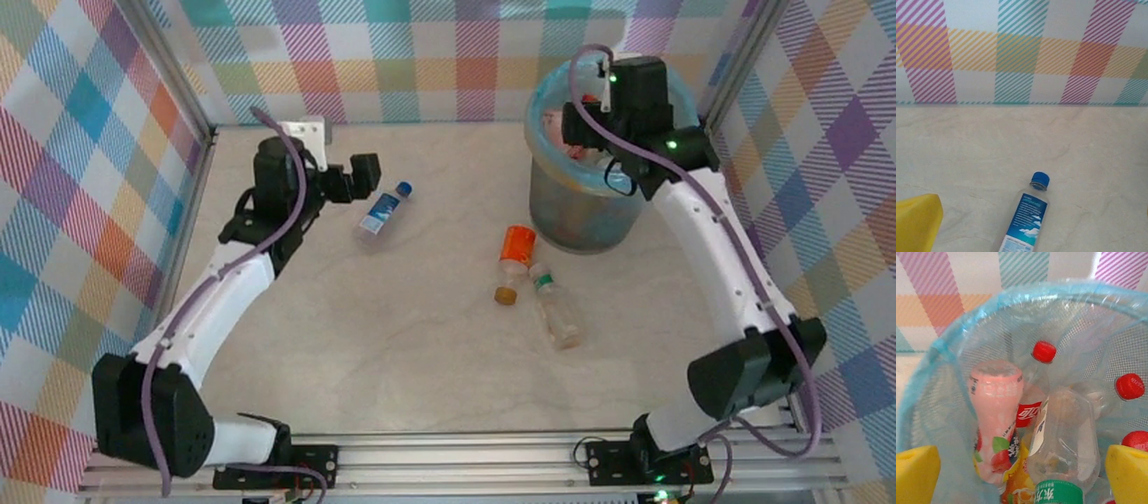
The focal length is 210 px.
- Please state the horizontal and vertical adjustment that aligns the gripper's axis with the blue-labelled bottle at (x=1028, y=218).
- Left by 2.2 cm, down by 16.9 cm
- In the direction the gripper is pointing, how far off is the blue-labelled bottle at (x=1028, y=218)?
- 13.5 cm
